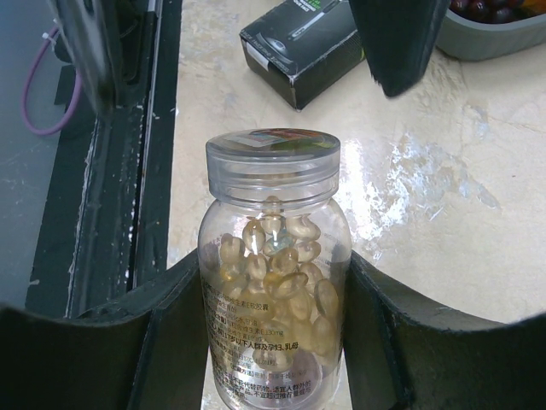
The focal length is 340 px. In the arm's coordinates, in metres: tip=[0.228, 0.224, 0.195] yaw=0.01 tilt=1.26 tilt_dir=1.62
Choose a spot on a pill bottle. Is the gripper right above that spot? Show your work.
Pill bottle: pixel (274, 247)
Where the gripper would land: (276, 250)
Error right in the image ≈ 0.007 m
Error up in the image ≈ -0.014 m
Image right, in the arm's axes = (cos(yaw), sin(yaw)) = (cos(0.01), sin(0.01)) = (1.000, 0.010)
Image up, in the arm's axes = (-sin(yaw), cos(yaw)) = (-0.010, 1.000)
Move = error right × image right + error up × image up = 0.007 × (1.000, 0.010) + (-0.014) × (-0.010, 1.000) = (0.007, -0.014) m
Goal = tip + move = (0.228, 0.224) + (0.007, -0.014) = (0.235, 0.210) m
Length of the move = √(0.007² + (-0.014)²) = 0.016 m
Lined up (within 0.02 m)? 0.016 < 0.02, so yes
